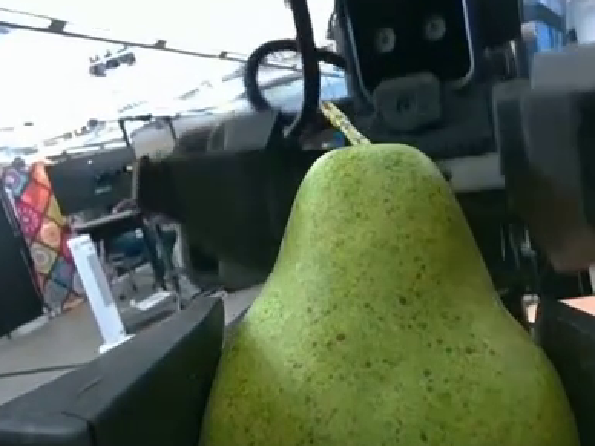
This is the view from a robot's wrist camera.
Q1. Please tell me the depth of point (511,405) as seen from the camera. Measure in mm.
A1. 73 millimeters.

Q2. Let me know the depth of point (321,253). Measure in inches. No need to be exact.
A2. 3 inches.

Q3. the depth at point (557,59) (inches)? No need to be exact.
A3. 5 inches.

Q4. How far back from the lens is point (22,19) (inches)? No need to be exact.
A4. 124 inches.

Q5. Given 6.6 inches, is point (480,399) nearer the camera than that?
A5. Yes.

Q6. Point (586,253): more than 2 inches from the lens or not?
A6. Yes.

